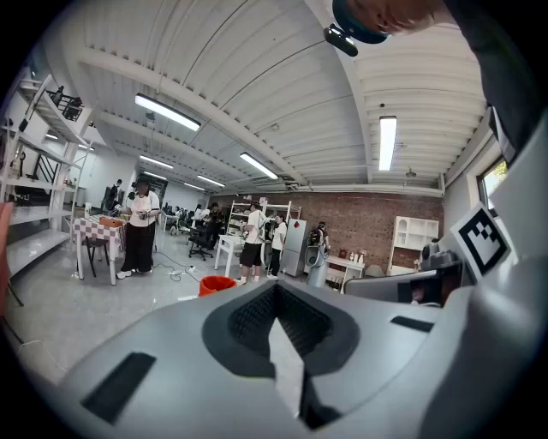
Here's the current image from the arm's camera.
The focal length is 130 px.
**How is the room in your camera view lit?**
Brightly, by ceiling strip lights.

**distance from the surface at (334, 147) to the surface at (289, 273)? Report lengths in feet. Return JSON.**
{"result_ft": 9.9}

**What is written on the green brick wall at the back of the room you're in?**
The brick wall is reddish-brown, not green.

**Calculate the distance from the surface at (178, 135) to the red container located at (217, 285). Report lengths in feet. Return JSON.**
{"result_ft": 11.7}

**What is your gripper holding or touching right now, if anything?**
I can't see any object clearly held in my gripper.

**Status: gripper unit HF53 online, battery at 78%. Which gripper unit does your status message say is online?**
The status message says gripper unit HF53 is online.

